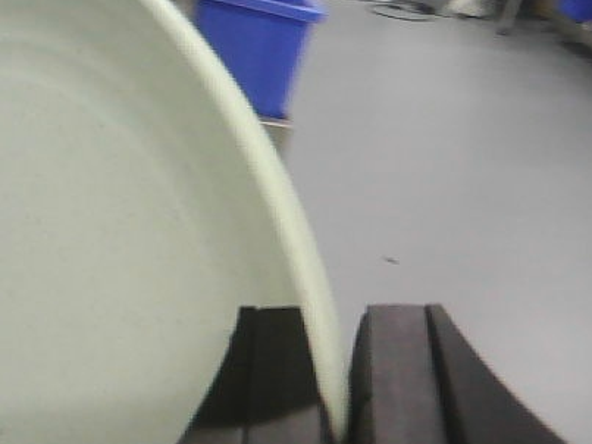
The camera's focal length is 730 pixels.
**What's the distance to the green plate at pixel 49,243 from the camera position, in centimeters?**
15.8

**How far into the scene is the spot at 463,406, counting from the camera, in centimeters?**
8.4

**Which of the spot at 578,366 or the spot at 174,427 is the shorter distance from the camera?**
spot at 174,427

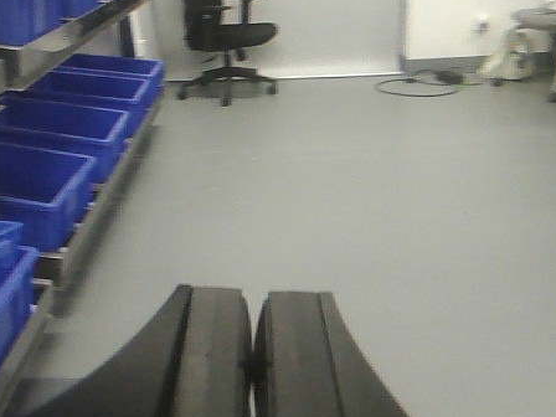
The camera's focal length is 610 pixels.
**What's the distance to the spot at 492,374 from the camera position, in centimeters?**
151.6

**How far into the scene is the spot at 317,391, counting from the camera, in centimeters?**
9.2

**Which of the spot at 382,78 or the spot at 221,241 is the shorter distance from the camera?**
spot at 221,241

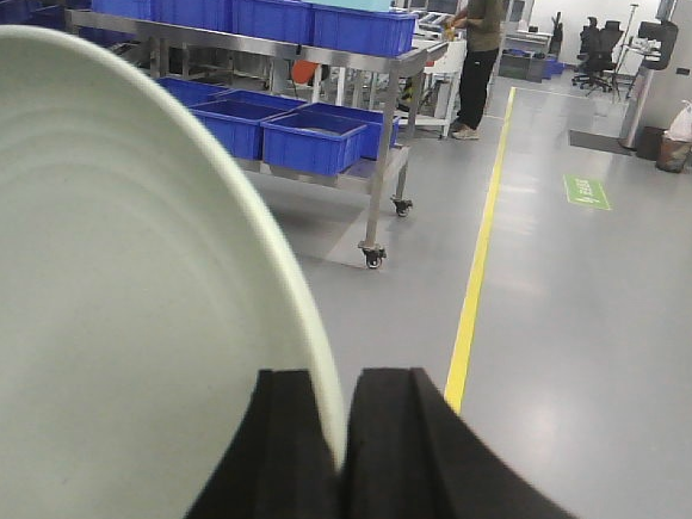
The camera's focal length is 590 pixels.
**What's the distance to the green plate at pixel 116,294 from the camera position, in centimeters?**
15.2

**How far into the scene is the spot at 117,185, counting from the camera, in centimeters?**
14.6

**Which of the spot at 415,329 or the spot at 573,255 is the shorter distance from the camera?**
spot at 415,329

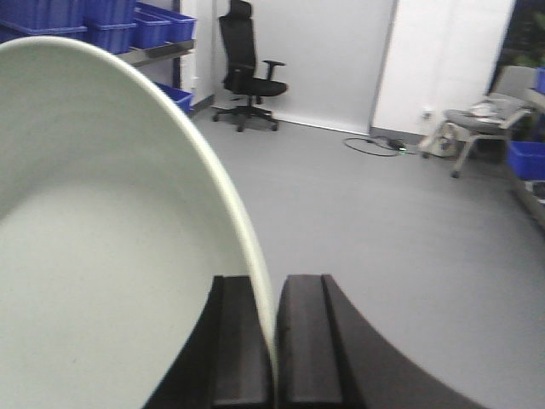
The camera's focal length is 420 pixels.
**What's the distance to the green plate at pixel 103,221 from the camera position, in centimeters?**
15.7

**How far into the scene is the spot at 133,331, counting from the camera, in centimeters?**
15.2

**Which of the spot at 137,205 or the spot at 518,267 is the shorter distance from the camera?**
spot at 137,205

